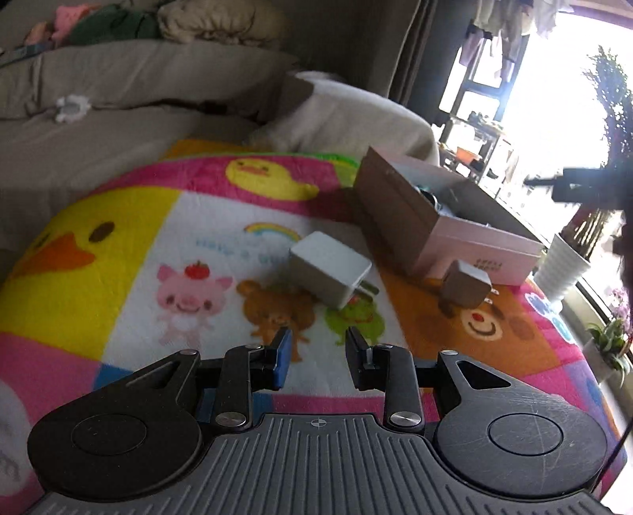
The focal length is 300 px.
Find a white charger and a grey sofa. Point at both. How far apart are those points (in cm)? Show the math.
White charger: pixel (330, 269), depth ≈ 20.8 cm
Grey sofa: pixel (98, 118), depth ≈ 63.7 cm
Difference across the image ≈ 80.0 cm
Depth difference = 63.7 - 20.8 = 42.9 cm
Total distance = √(difference across the image² + depth difference²) = √(80.0² + 42.9²) = 90.8 cm
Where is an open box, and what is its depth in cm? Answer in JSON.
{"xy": [400, 214], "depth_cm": 29.1}
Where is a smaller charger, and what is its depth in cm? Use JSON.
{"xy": [467, 288], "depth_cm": 24.7}
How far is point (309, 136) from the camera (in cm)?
47.9
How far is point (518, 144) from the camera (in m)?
1.927
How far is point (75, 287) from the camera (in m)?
0.151
